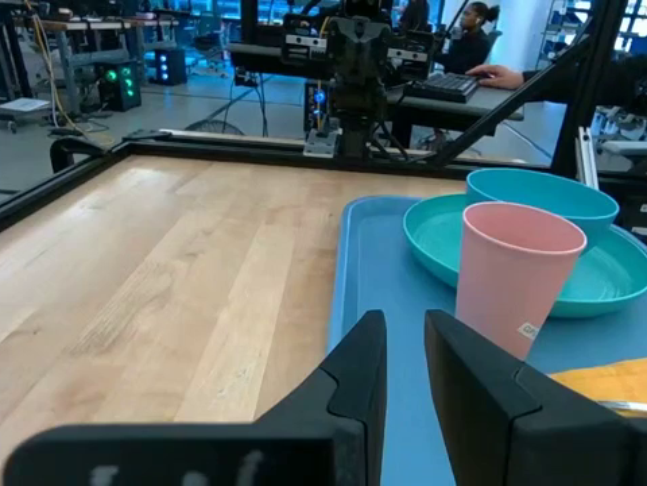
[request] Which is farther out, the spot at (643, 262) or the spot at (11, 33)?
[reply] the spot at (11, 33)
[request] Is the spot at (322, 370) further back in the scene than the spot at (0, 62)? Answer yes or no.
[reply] no
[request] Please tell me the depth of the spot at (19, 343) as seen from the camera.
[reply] roughly 338 millimetres
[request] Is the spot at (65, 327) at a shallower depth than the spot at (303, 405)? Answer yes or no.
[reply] no
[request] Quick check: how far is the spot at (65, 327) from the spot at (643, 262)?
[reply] roughly 519 millimetres
